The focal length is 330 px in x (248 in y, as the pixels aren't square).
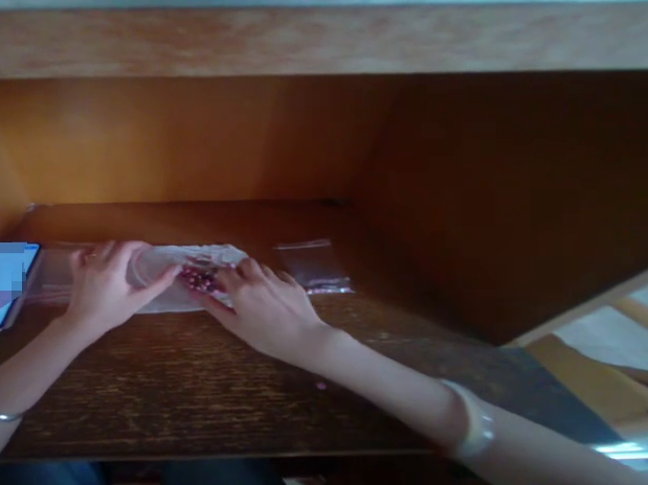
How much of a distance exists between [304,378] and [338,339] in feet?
0.250

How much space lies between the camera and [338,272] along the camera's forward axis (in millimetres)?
473

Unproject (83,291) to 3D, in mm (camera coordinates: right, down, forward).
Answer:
(-208, 65, 257)

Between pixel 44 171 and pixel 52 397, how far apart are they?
1.348 ft

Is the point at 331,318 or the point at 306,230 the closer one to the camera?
the point at 331,318

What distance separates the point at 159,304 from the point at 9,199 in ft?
1.018

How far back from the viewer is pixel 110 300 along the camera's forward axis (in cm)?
26.1

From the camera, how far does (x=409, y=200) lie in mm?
620

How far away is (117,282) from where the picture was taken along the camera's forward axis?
10.56 inches

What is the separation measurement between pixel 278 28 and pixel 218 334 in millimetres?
329

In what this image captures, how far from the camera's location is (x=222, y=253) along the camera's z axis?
0.453m

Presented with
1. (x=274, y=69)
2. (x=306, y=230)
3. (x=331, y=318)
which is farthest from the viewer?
(x=306, y=230)

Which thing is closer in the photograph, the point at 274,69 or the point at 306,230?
the point at 274,69

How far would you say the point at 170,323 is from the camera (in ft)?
1.085

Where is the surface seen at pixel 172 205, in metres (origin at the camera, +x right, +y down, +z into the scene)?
(-0.244, -0.085, 0.541)

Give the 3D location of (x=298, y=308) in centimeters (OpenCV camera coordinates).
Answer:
(-2.0, 7.5, 30.8)

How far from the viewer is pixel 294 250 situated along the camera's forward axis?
1.569 feet

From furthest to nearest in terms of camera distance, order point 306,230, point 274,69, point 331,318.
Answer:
1. point 306,230
2. point 331,318
3. point 274,69

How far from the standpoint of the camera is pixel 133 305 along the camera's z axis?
280 mm

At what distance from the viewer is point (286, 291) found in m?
0.316

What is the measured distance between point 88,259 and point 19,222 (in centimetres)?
23.7

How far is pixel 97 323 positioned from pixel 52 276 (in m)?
0.142
